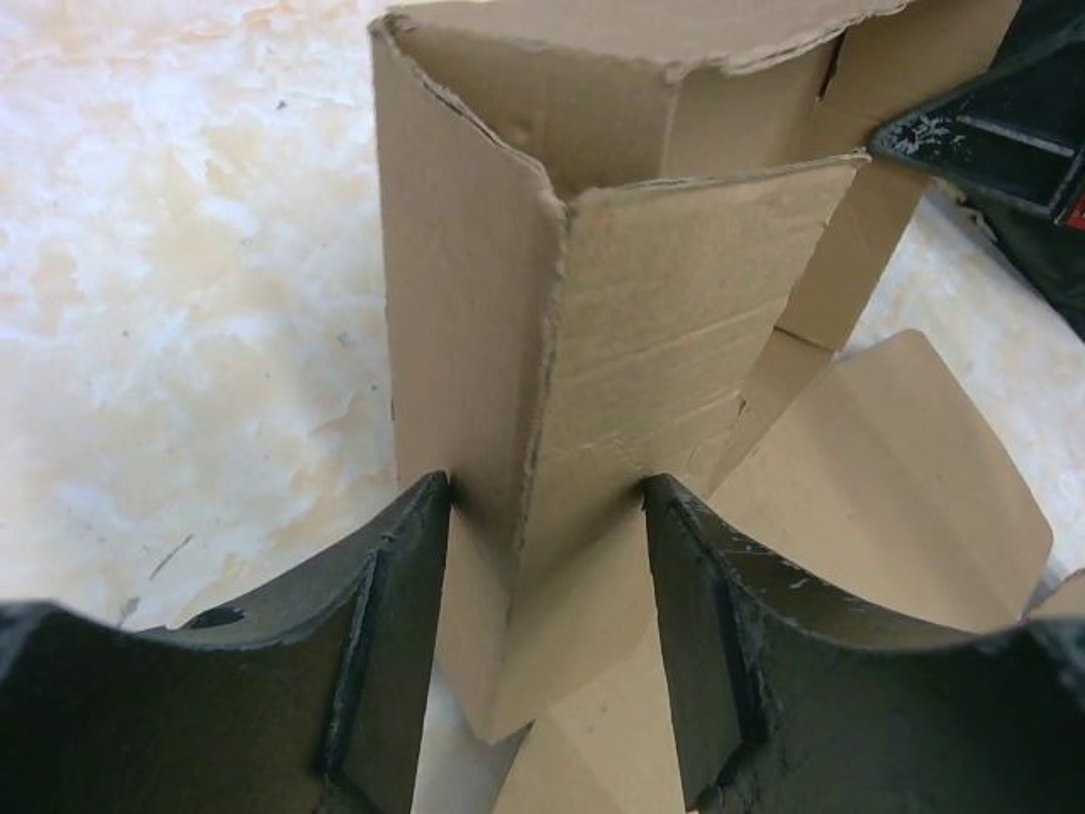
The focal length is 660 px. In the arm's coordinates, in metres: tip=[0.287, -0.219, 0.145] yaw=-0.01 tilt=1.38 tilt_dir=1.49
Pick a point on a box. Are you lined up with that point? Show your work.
Box: pixel (567, 236)
Spot straight below the gripper: (555, 493)
Error right in the picture ≈ -0.022 m
Error up in the picture ≈ 0.009 m
Picture right, in the arm's axes = (cos(yaw), sin(yaw)) = (cos(-0.01), sin(-0.01)) = (1.000, -0.010)
Picture up, in the arm's axes = (-sin(yaw), cos(yaw)) = (0.010, 1.000)
Move = error right × picture right + error up × picture up = -0.022 × (1.000, -0.010) + 0.009 × (0.010, 1.000) = (-0.022, 0.009) m
Target = tip + move = (0.287, -0.219) + (-0.022, 0.009) = (0.265, -0.210) m
Length of the move = √((-0.022)² + 0.009²) = 0.024 m
Lined up (within 0.02 m)? 0.024 ≥ 0.02, so no
